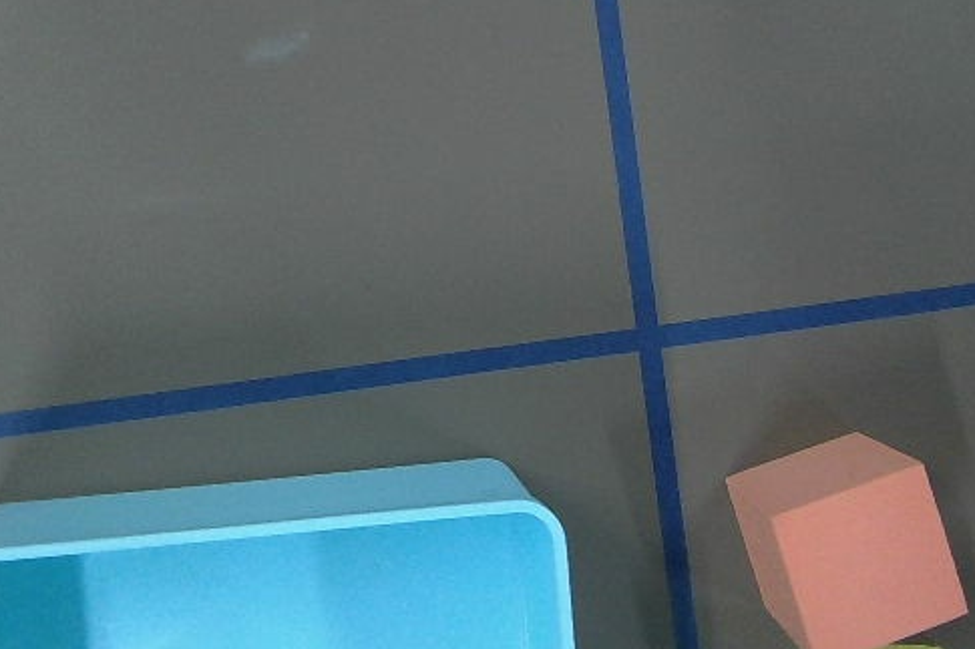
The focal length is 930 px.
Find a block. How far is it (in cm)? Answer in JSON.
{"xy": [839, 517], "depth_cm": 35.5}
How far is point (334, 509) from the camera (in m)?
0.318
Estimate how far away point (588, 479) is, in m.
0.408
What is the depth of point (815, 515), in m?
0.355
